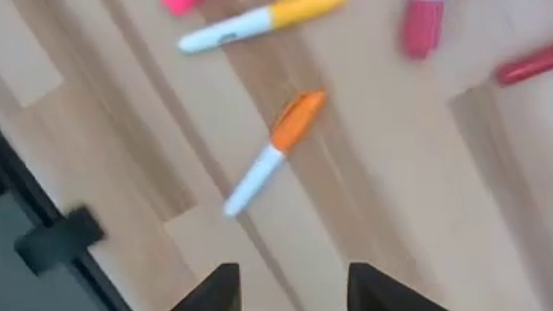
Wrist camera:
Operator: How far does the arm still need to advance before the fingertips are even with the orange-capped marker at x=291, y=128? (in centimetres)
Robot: 16.1
